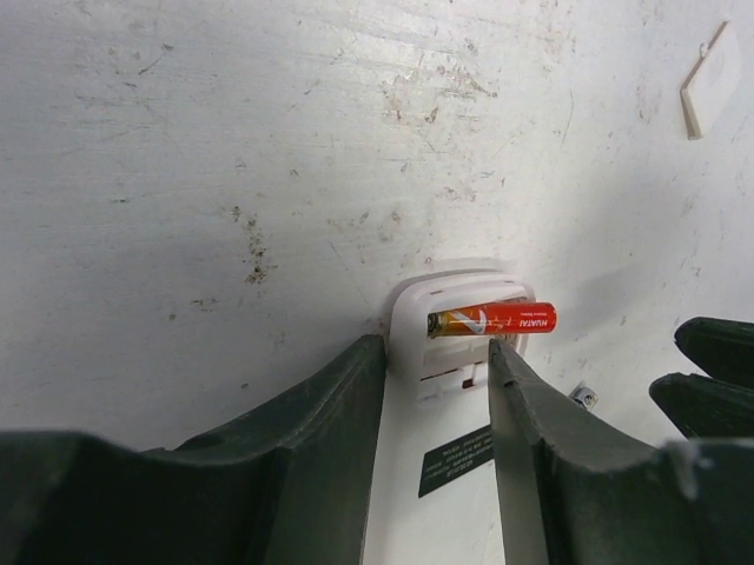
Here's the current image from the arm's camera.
<question>After mirroring the image top-to-bottom, is the red battery seen at (493, 319) on the right or left side?</question>
<answer>Right.</answer>
<question>Say the red battery seen at (493, 319) is blown leftward. Does it drift toward the middle or the edge of the image?</question>
<answer>The middle.</answer>
<question>With y pointing up, when moving the mouse from the red battery seen at (493, 319) to the remote control, is the vertical offset positive or negative?</question>
<answer>Negative.</answer>
